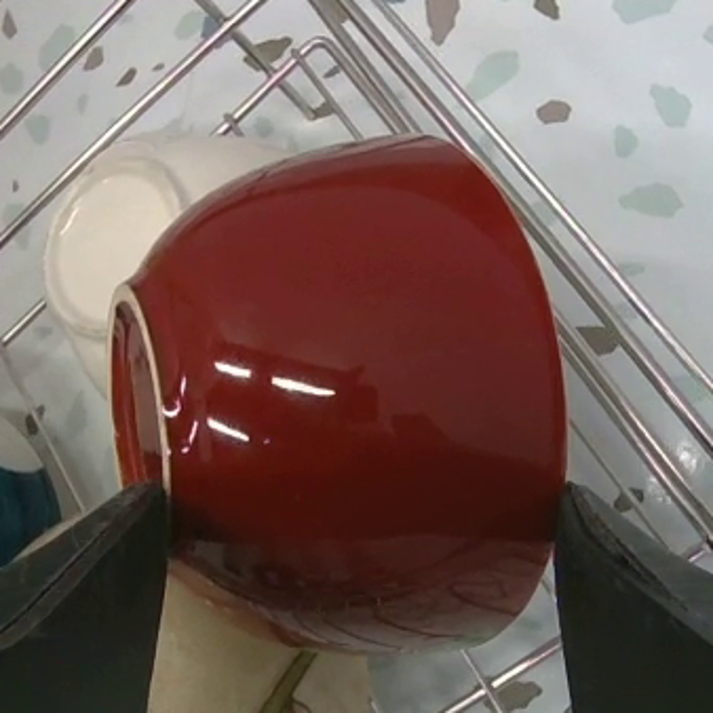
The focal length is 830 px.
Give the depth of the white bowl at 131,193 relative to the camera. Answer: 0.235 m
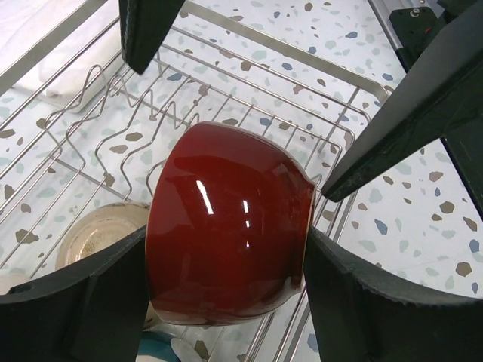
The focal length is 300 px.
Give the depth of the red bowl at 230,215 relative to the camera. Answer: 0.120 m
